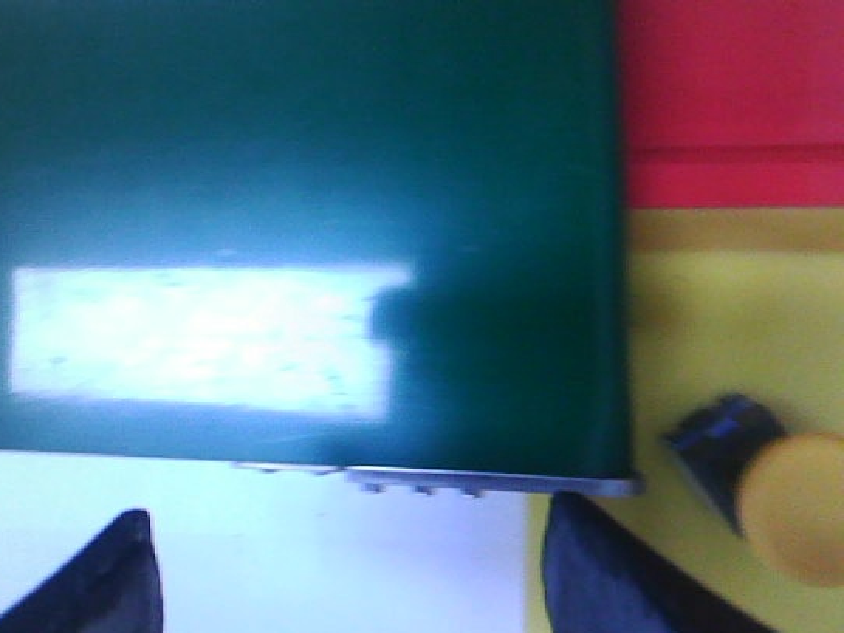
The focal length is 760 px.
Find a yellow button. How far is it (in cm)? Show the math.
Position in the image: (790, 494)
Opposite edges: (790, 437), (790, 574)
Size in the image = 574 − 437 = 137 px
Actual size ≈ 3.5 cm
Distance = focal length × actual size ÷ size in the image = 760 × 3.5 ÷ 137 = 19.4 cm
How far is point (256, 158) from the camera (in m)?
0.218
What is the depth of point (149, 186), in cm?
22.3
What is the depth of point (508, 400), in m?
0.211
